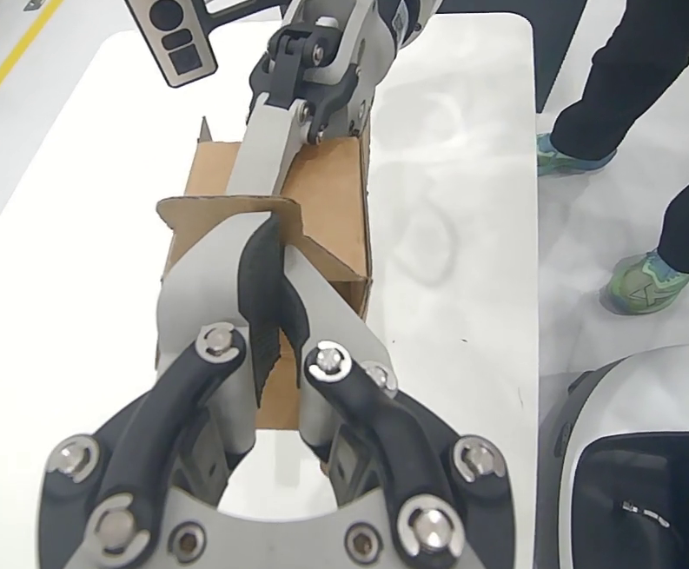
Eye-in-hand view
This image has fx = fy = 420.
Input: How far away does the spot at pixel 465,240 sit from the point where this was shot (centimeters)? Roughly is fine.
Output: 38 cm
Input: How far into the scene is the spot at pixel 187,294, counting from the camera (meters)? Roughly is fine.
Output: 0.10 m
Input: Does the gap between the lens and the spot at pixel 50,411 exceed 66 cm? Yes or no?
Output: no
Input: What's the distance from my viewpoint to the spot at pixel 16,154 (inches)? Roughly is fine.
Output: 55 in
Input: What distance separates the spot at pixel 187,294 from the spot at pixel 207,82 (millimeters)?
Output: 501 mm
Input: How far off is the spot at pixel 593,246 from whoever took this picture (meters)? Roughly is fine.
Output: 1.10 m
